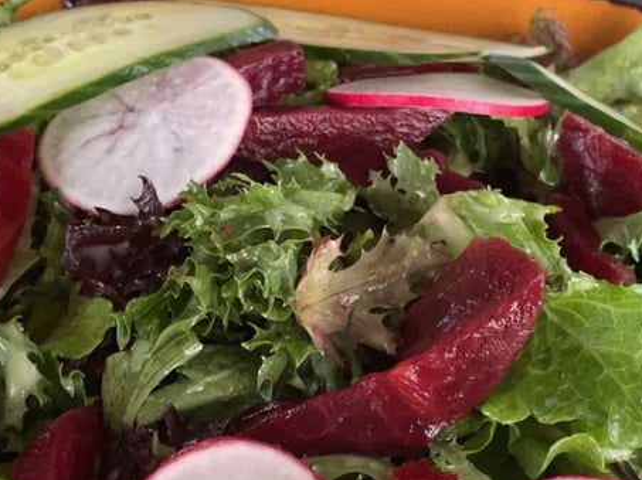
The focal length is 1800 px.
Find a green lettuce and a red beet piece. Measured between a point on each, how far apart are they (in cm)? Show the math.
Green lettuce: at (595, 367), depth ~ 30.0 cm
Red beet piece: at (428, 363), depth ~ 28.8 cm
Offset across the image ~ 2.8 cm
Depth offset = 30.0 - 28.8 = 1.2 cm
Straight-line distance = sqrt(offset across the image**2 + depth offset**2) = sqrt(2.8**2 + 1.2**2) = 3.0 cm
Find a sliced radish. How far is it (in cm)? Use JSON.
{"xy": [440, 94], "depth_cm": 33.9}
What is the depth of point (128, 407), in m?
0.300
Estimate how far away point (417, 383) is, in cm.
28.8
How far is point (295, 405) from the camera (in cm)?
30.0
